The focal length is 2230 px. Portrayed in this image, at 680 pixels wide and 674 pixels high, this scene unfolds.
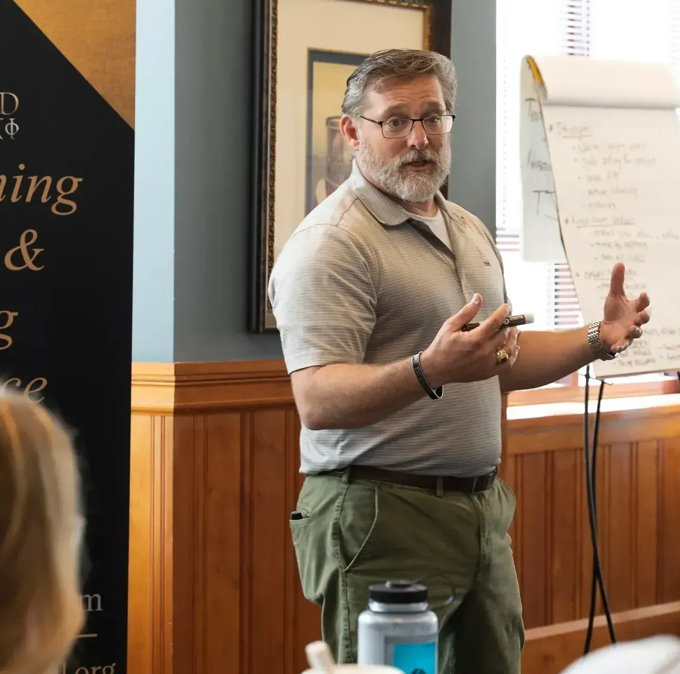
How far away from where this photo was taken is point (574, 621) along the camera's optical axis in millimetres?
7135

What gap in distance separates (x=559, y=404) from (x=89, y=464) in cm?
312

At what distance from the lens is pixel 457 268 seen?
13.5 ft

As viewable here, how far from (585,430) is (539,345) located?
199 centimetres

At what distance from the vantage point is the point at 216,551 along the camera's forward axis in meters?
5.51

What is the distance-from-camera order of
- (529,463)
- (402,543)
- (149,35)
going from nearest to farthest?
(402,543) → (149,35) → (529,463)

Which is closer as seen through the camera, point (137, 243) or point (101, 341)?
point (101, 341)

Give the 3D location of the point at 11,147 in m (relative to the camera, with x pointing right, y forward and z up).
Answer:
(-0.62, 4.21, 0.36)

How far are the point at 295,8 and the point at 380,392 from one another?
84.9 inches

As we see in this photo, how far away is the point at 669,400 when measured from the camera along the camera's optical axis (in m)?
7.68

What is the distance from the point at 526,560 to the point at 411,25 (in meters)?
1.80

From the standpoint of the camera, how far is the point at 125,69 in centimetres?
433

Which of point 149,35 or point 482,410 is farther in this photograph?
point 149,35

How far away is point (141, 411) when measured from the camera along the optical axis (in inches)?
214

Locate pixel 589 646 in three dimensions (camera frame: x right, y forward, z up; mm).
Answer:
(777, 6971, -965)

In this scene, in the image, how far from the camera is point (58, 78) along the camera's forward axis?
4.25 m

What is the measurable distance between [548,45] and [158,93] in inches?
88.6

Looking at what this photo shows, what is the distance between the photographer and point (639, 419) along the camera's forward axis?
743 cm

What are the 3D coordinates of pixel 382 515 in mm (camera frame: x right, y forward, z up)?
(75, 3907, -312)

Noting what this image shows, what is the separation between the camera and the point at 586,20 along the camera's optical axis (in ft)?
24.7

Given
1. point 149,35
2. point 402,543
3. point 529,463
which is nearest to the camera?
point 402,543

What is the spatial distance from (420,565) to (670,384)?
414 cm

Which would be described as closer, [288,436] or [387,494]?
[387,494]
